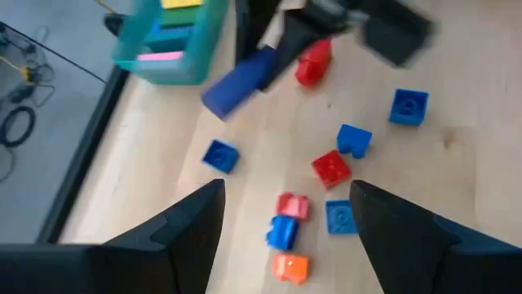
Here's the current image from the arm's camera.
Operator: Horizontally in the camera view, the space between the blue block at x=410, y=100 and the orange block at x=290, y=264 lies on which side of the blue block at x=410, y=100, left or right?
Robot: left
Operator: If the robot's leftward approach in the camera view was meant to end in line with the blue brick at x=222, y=155, which error did it make, overshot or stopped short?
Robot: stopped short
Operator: Would the test x < width / 2 evaluate to true for the blue block at x=410, y=100?
Robot: no
Operator: Which sideways direction, left or right, would not bring the gripper nearer to the blue brick at x=222, y=155 as the camera sees it?
Robot: right
Operator: If the photo were a map with north at the top, would the blue block at x=410, y=100 be north of the blue brick at x=222, y=155?
Robot: yes
